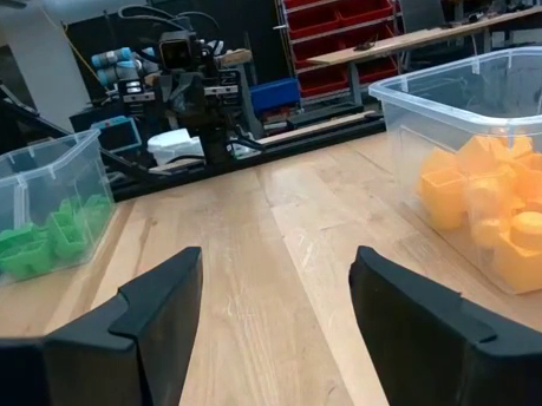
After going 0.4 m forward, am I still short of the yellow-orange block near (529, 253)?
no

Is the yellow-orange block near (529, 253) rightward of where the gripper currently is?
yes

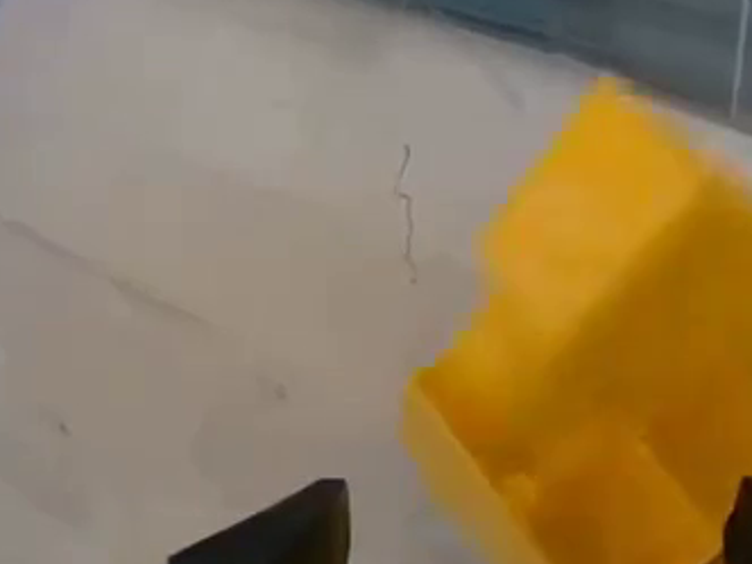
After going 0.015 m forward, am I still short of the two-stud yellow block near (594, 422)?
yes

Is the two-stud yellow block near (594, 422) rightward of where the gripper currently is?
yes

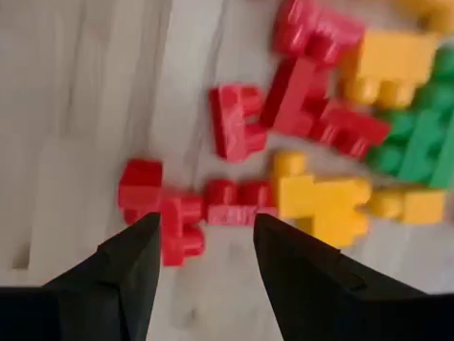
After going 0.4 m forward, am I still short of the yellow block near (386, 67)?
no

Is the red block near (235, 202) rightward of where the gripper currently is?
yes

